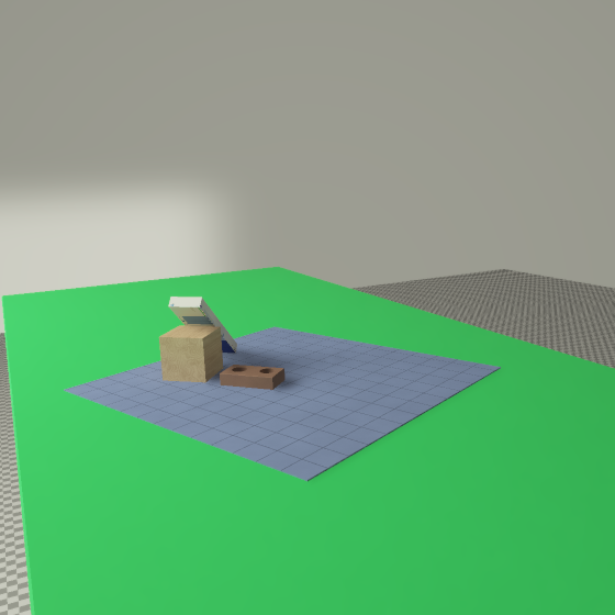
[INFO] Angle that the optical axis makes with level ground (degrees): 12°
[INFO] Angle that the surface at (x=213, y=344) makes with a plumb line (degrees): 0°
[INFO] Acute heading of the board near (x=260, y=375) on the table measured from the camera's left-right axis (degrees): 20°
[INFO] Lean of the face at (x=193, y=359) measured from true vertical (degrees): 0°
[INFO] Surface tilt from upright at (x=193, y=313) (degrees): 51°
